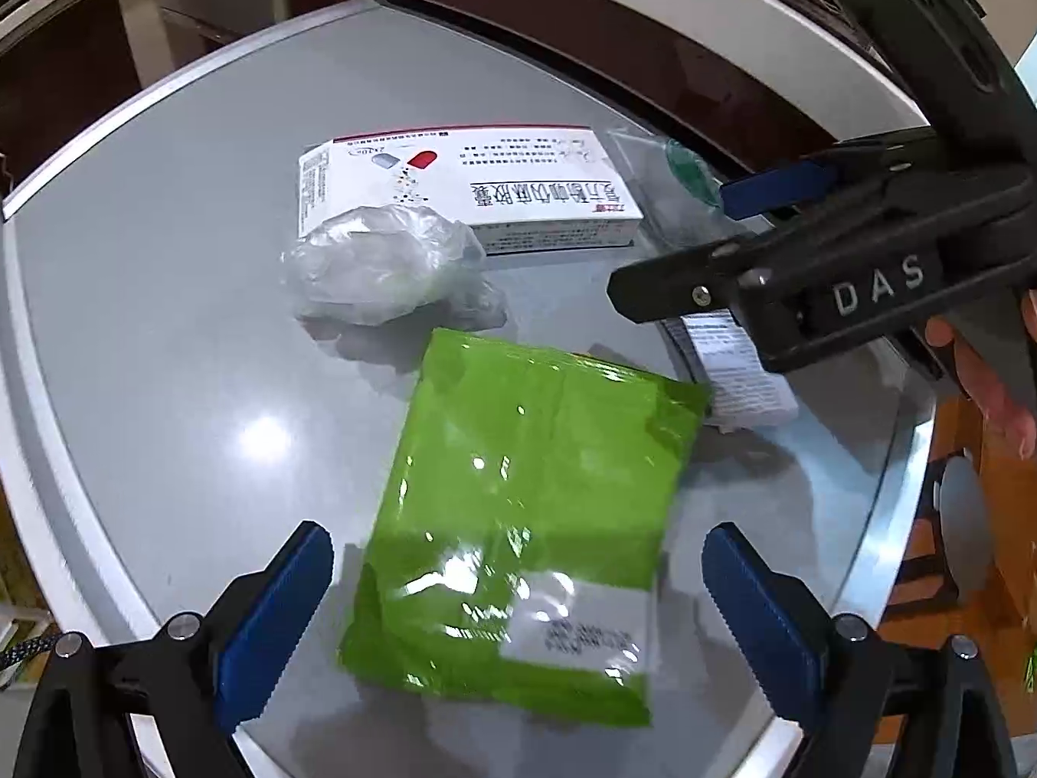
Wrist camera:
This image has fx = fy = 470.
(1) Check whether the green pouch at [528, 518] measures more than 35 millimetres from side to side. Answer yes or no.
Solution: yes
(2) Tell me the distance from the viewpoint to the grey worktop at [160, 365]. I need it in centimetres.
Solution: 14.4 centimetres
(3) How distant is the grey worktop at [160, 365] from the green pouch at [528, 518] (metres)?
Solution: 0.150 metres
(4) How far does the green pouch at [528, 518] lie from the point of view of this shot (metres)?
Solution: 0.123 metres
